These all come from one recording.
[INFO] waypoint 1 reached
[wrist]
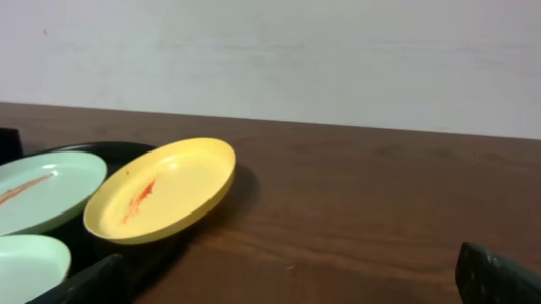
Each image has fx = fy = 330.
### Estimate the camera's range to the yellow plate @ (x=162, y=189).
16.2 inches

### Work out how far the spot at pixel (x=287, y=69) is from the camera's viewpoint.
23.4 inches

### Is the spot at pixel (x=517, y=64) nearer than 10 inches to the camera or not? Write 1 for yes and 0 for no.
0

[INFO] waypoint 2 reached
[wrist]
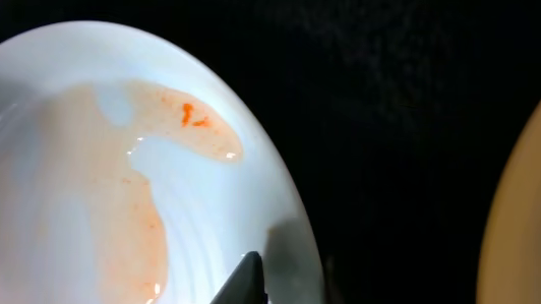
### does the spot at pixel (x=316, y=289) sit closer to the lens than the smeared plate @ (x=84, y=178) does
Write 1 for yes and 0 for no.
1

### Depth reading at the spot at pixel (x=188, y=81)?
4.3 inches

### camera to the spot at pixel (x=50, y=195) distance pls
5.2 inches

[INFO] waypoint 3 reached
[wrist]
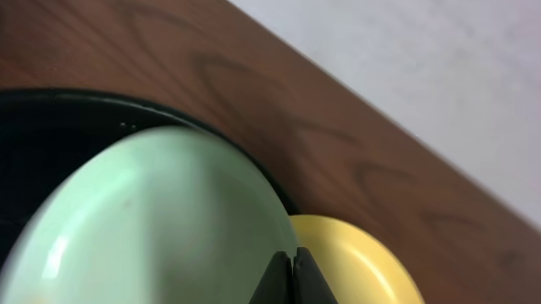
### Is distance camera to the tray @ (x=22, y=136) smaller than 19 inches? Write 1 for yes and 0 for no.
1

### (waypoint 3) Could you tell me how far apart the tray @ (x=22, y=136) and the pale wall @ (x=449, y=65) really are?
15.1 inches

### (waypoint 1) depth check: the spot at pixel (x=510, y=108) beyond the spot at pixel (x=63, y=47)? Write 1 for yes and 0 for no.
0

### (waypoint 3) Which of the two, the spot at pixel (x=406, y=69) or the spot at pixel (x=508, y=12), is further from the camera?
the spot at pixel (x=406, y=69)

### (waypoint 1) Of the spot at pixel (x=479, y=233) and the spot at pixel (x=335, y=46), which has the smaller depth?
the spot at pixel (x=479, y=233)

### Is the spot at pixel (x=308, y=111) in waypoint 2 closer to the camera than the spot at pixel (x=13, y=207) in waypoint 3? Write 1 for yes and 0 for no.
1

